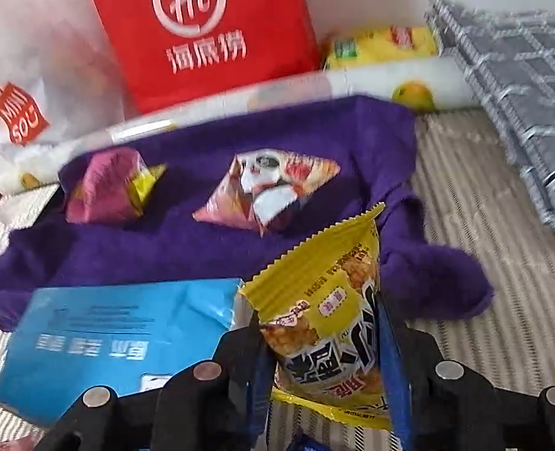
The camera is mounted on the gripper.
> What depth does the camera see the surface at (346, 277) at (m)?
0.108 m.
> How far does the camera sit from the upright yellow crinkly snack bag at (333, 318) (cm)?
10.0 cm.
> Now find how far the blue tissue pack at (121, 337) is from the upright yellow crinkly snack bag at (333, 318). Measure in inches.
4.4 in.
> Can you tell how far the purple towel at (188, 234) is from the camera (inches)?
11.5 in.
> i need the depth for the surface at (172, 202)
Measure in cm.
32.7 cm.
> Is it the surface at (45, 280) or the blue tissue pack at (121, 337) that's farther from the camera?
The surface at (45, 280).
